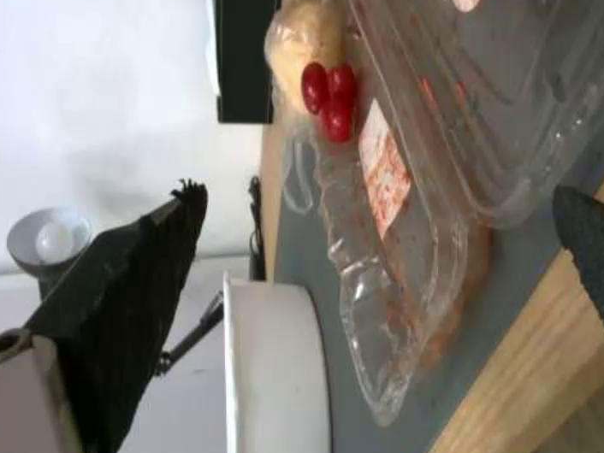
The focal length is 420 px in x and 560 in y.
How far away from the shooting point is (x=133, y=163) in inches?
37.79

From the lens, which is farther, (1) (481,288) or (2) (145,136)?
(2) (145,136)

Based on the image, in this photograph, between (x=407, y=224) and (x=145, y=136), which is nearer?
(x=407, y=224)

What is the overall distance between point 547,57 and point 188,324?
1.187 meters

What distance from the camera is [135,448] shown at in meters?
1.099

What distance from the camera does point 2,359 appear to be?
73 millimetres

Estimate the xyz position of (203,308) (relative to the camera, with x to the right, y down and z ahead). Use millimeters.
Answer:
(-273, 171, 1217)

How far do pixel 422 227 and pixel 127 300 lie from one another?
14.7cm

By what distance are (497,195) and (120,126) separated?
88.0cm

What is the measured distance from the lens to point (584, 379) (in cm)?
12.7

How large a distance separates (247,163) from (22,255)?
455 mm

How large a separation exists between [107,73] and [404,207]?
2.525 feet

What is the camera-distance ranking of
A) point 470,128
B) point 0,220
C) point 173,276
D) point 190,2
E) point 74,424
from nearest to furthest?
point 74,424
point 173,276
point 470,128
point 190,2
point 0,220

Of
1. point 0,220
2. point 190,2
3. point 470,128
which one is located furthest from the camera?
point 0,220

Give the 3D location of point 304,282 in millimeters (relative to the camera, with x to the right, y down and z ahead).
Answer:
(3, 49, 506)

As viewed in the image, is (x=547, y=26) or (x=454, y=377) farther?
(x=454, y=377)

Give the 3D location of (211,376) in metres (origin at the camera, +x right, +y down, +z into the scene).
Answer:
(-0.245, 0.309, 1.202)

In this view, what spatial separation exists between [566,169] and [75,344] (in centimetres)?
13.4

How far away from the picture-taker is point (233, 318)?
1.334 feet

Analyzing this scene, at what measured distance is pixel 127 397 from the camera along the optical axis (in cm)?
9.1

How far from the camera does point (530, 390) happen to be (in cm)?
15.1

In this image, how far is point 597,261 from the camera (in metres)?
0.094

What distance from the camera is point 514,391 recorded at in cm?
15.9
